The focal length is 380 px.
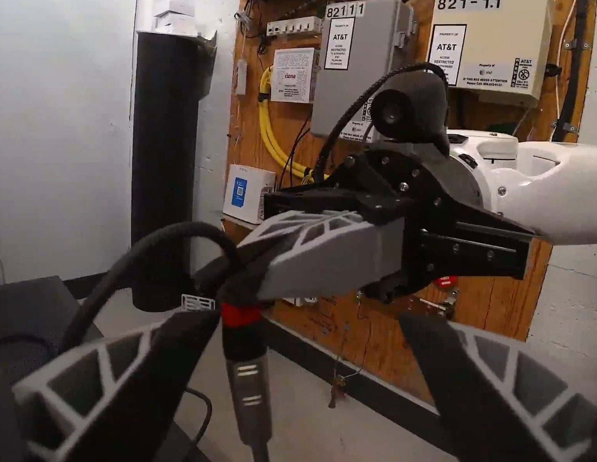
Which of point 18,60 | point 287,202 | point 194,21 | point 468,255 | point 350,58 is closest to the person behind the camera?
point 468,255

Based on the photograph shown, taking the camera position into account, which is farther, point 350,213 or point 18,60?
point 18,60

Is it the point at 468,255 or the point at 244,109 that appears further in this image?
the point at 244,109

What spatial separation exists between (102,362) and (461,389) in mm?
84

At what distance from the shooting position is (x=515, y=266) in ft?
0.489

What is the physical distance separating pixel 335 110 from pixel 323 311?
0.719m

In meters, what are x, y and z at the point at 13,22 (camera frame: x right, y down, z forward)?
(-1.098, -0.791, 1.246)

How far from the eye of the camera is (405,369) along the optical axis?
1183 mm

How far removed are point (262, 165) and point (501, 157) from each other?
1.233 meters

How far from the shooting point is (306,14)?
1201 mm

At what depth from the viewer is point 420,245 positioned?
179 millimetres

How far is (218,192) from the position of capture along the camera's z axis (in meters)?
1.716

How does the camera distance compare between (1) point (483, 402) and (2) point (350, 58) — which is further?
(2) point (350, 58)

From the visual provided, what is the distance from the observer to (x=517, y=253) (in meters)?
0.149

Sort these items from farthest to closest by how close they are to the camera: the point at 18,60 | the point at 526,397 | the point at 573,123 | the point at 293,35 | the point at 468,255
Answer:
the point at 18,60 → the point at 293,35 → the point at 573,123 → the point at 468,255 → the point at 526,397

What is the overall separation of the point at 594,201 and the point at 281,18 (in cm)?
127.5

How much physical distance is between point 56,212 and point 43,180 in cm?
15.3

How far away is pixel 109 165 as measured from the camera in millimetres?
1719

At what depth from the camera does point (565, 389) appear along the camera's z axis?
67mm

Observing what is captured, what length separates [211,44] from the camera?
158.8 cm

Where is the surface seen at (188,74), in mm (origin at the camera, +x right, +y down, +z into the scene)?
(-481, -681, 1602)

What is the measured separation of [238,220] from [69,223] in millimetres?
831

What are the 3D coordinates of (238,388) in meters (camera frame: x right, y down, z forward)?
(-0.021, 0.056, 0.134)
